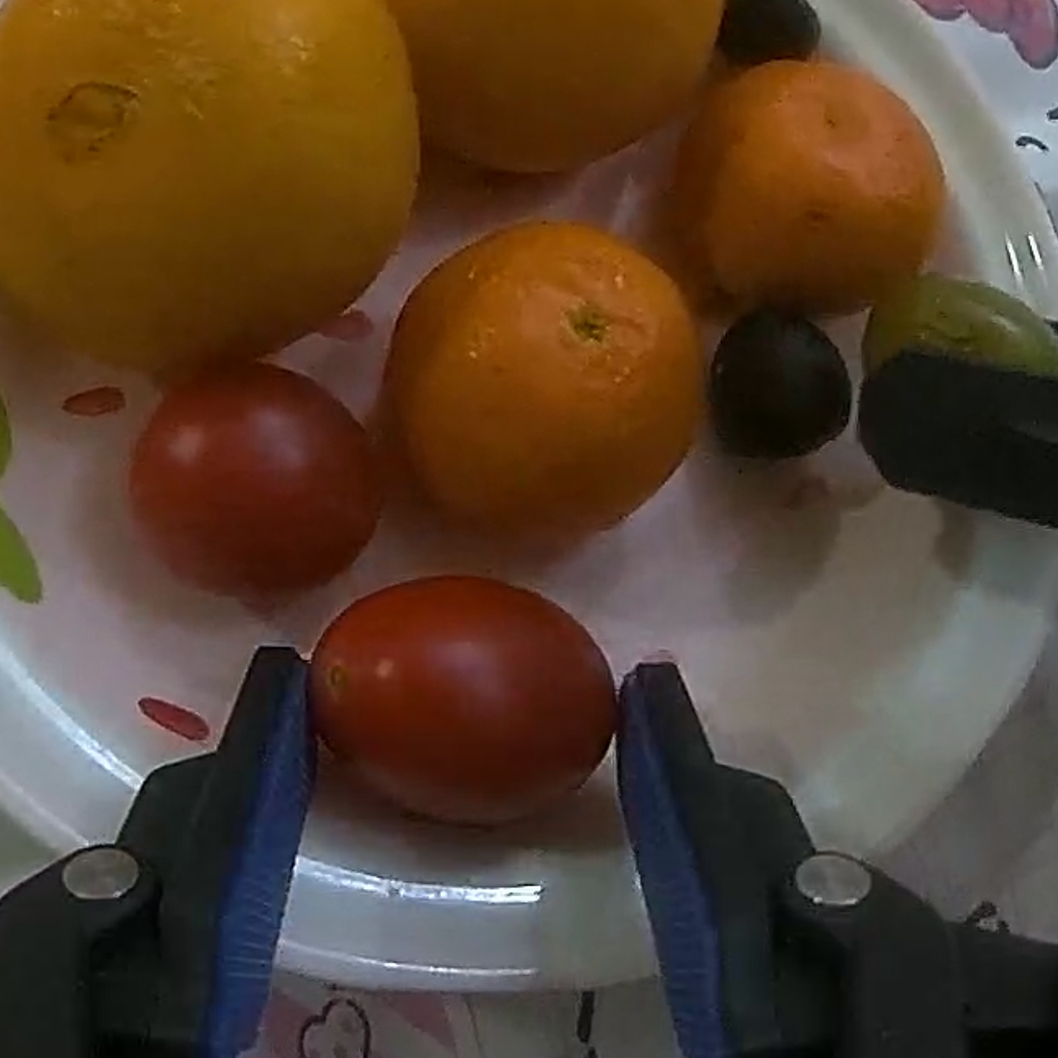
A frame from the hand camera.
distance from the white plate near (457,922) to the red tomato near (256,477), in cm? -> My estimate is 6.0 cm.
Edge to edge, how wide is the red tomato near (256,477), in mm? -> Something like 32 mm.
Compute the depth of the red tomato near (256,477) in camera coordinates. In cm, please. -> Maybe 12.3 cm.
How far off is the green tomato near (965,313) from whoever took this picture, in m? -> I'd say 0.129 m.
